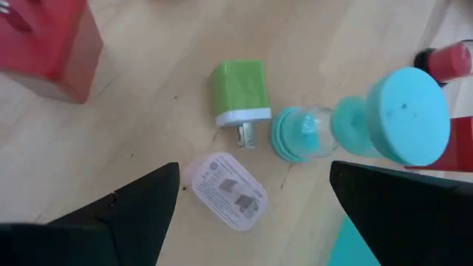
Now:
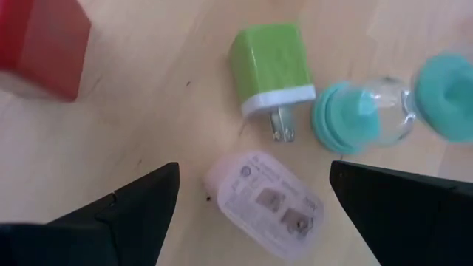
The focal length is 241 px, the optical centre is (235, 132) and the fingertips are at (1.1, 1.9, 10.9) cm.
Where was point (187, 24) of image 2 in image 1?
[178, 51]
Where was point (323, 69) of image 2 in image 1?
[281, 94]
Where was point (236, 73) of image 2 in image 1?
[213, 93]
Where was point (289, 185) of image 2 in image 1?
[243, 178]
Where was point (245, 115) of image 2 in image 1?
[218, 126]
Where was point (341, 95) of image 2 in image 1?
[291, 117]
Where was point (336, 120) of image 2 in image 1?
[287, 135]
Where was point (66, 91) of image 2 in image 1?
[80, 95]
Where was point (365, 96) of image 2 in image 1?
[308, 119]
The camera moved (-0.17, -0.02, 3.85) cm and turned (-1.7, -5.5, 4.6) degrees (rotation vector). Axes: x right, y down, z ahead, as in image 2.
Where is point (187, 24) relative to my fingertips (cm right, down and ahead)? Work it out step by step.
Same point in image 1: (178, 51)
Lens distortion: small
With the camera's turn undone = (178, 51) rotated by (1.7, 5.5, -4.6) degrees = (195, 48)
Shift in y = 48 - 24 = 24 px
Pixels from centre = 48 - 132 = -84 px
Depth = (focal length * move down - pixels from centre * move ahead) / shift = (241 * (-0.02) - (-84) * 3.85) / 24 = (-4.82 - (-323.4)) / 24 = 318.58 / 24 = 13.3 cm
Right of the camera = (x - centre x) * depth / focal length = (187 - 235) * 13.3 / 241 = -2.6 cm
Down from the camera = (y - centre y) * depth / focal length = (24 - 132) * 13.3 / 241 = -6.0 cm
Offset = (right, down, depth) - fingertips = (-2.6, -6.0, 13.3) - (1.1, 1.9, 10.9) = (-3.7, -7.9, 2.4) cm
Between the fingers? no
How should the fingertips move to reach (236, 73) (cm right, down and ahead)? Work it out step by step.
Same point in image 1: (213, 93)
Lens distortion: small
With the camera's turn undone = (213, 93) rotated by (1.7, 5.5, -4.6) degrees = (233, 87)
Shift in y = 87 - 73 = 14 px
Pixels from centre = 87 - 132 = -45 px
Depth = (focal length * move down - pixels from centre * move ahead) / shift = (241 * (-0.02) - (-45) * 3.85) / 14 = (-4.82 - (-173.25)) / 14 = 168.43 / 14 = 12.0 cm
Right of the camera = (x - centre x) * depth / focal length = (236 - 235) * 12.0 / 241 = 0.0 cm
Down from the camera = (y - centre y) * depth / focal length = (73 - 132) * 12.0 / 241 = -2.9 cm
Offset = (right, down, depth) - fingertips = (0.0, -2.9, 12.0) - (1.1, 1.9, 10.9) = (-1.1, -4.8, 1.1) cm
Between the fingers? no
